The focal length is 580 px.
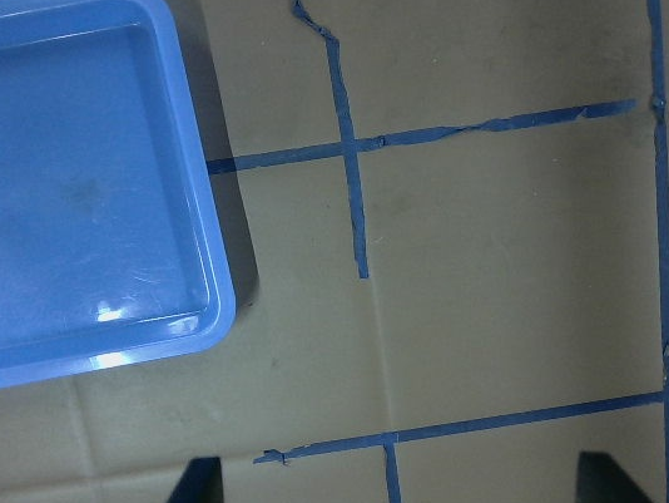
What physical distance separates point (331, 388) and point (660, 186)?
303mm

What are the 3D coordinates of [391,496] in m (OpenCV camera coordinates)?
(0.048, 0.206, 0.485)

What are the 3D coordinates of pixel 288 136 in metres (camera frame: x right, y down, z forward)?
(-0.034, -0.086, 0.432)

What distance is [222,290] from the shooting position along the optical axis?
1.388 feet

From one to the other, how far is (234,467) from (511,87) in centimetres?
37.2

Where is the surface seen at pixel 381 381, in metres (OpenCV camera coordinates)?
(0.038, 0.105, 0.467)

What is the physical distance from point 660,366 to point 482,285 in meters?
0.167

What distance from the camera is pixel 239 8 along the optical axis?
41.6 centimetres

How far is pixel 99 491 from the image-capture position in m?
0.484

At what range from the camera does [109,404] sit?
0.470m

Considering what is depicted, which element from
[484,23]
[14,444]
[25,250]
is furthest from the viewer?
[14,444]

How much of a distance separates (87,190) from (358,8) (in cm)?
24.0

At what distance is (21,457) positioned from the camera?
479 millimetres

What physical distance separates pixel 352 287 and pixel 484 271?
104mm

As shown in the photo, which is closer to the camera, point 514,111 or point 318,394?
point 514,111

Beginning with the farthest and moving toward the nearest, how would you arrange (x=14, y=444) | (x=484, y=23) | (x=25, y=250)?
(x=14, y=444)
(x=25, y=250)
(x=484, y=23)

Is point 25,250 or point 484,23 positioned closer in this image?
point 484,23

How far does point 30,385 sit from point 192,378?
12.7 cm

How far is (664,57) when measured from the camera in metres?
0.421

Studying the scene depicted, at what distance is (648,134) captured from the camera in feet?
1.414

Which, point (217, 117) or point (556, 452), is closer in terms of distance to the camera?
point (217, 117)

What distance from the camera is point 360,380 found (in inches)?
18.36

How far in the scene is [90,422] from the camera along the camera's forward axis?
0.473 metres
